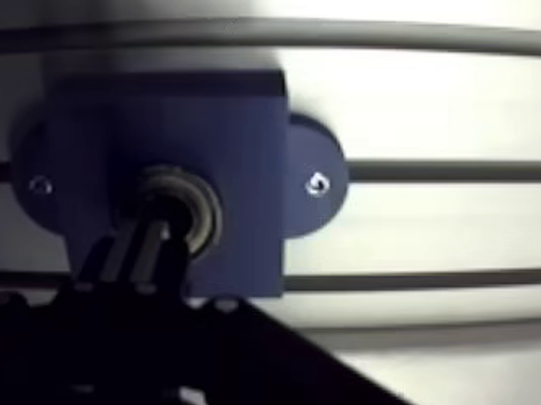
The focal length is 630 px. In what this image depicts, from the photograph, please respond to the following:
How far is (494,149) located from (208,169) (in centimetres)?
10.5

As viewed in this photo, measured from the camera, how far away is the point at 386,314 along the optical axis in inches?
10.10

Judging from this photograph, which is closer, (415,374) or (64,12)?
(64,12)

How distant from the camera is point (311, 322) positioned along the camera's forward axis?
25.8cm

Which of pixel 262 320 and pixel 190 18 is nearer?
pixel 262 320

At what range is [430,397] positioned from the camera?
268 millimetres

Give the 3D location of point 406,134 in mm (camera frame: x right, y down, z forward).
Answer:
(47, -23, 215)

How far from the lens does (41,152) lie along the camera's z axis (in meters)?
0.205

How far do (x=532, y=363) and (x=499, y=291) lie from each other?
0.135 ft

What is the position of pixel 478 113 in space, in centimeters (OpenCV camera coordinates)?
(7.3, -3.1, 21.1)

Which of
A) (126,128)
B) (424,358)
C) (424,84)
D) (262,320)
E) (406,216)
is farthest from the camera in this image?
(424,358)

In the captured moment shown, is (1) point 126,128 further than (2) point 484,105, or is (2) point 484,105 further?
(2) point 484,105

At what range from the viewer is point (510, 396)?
27.0cm

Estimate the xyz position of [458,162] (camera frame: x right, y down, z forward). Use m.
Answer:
(0.070, -0.015, 0.228)

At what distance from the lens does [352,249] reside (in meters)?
0.238

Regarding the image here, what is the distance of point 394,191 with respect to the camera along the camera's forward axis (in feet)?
0.744

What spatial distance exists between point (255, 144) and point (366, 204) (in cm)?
6.0

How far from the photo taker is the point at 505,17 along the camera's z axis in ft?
0.635

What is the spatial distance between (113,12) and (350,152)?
9.4 cm

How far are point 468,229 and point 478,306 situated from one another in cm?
4.1

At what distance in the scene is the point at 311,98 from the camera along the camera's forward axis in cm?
20.8

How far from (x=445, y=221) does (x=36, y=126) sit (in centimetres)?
15.4

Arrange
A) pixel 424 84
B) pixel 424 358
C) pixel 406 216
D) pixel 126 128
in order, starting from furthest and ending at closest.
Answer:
pixel 424 358
pixel 406 216
pixel 424 84
pixel 126 128
